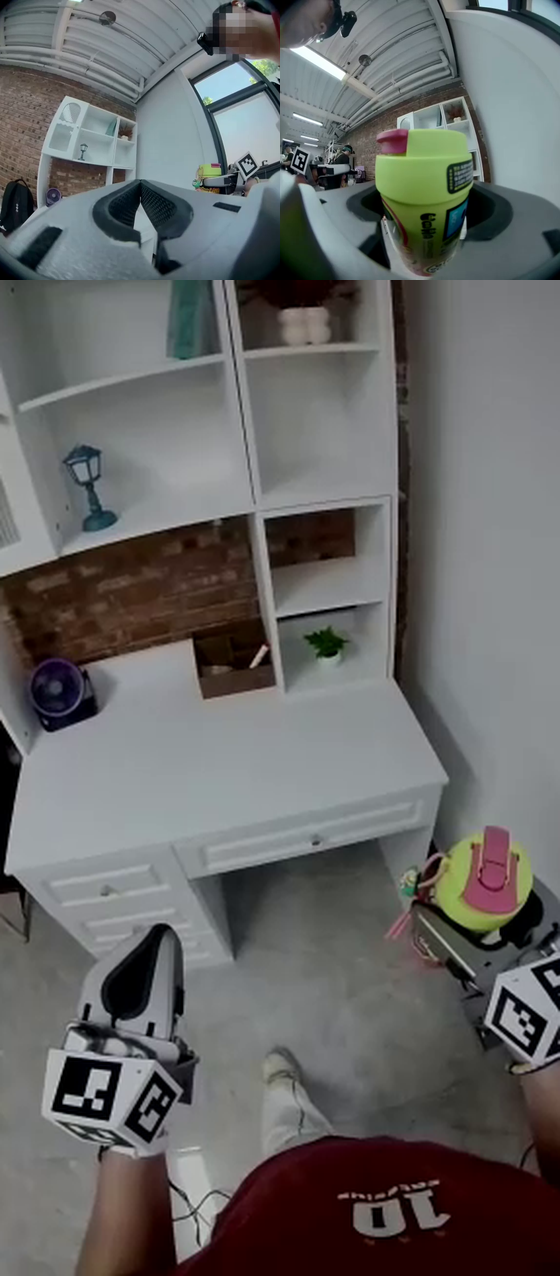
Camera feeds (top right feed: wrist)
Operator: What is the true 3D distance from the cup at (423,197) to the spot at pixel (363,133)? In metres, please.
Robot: 2.96 meters
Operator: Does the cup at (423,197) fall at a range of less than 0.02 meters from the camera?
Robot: No
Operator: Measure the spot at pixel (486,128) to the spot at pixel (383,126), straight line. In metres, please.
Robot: 2.05 meters
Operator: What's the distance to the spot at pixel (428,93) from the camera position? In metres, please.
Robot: 1.55 meters
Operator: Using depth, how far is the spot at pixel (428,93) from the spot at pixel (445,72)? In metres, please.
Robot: 0.53 meters
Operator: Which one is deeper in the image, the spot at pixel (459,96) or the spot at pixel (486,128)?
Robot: The spot at pixel (459,96)
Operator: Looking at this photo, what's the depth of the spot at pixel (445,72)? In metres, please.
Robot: 1.11 meters
